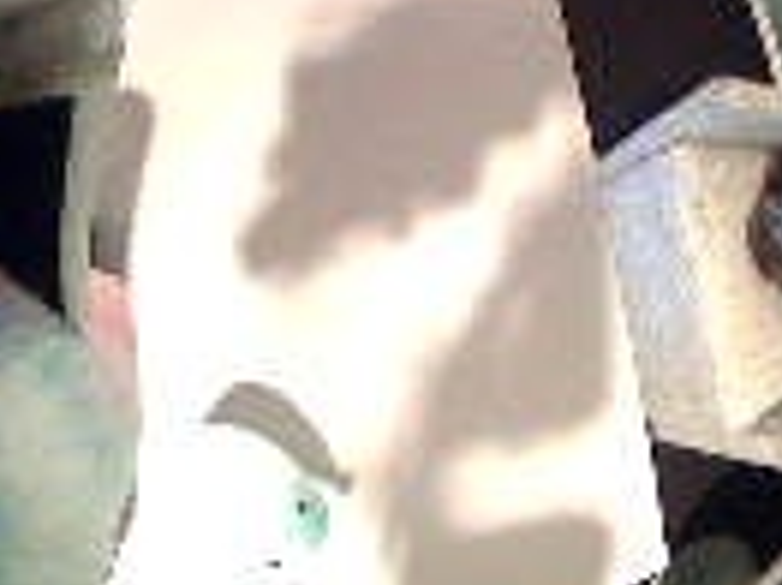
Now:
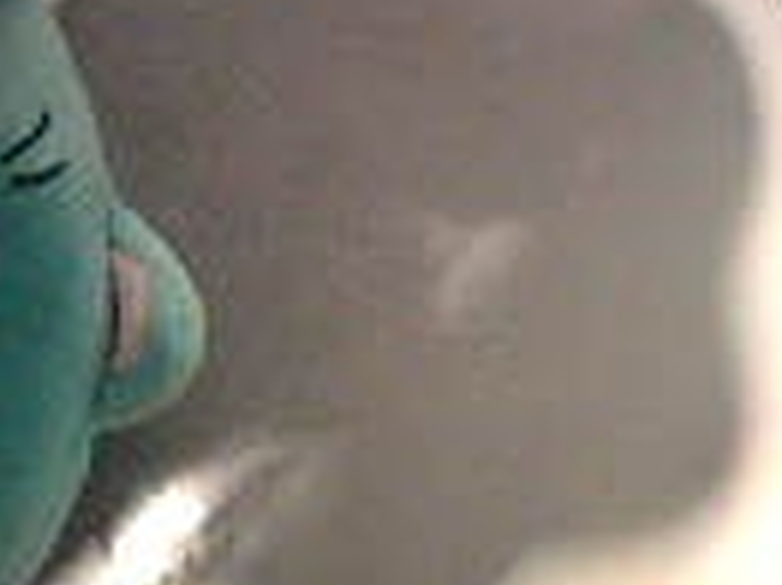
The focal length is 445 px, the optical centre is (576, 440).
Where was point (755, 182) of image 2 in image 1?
[561, 344]
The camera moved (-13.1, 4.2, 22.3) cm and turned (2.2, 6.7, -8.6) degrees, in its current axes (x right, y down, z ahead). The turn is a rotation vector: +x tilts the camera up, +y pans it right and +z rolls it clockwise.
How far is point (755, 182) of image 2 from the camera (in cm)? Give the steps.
Match in image 1: (561, 344)
Lens distortion: too large to triangulate
Estimated depth ~ 17.8 cm
